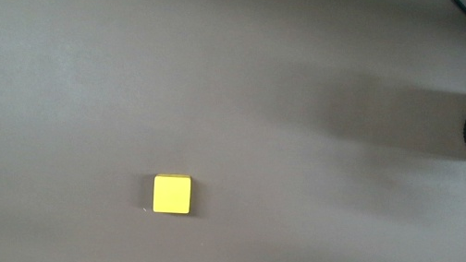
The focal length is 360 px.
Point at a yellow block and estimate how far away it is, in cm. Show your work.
Position in the image: (171, 186)
Edges: (171, 212), (173, 174)
Size in pixels = sqrt((173 - 171)**2 + (212 - 174)**2) = 38 px
Real size ~ 5.2 cm
Distance from the camera = focal length * real size / size in pixels = 360 * 5.2 / 38 = 49.3 cm
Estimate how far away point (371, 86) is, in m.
0.517
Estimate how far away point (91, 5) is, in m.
0.517
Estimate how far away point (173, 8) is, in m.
0.515
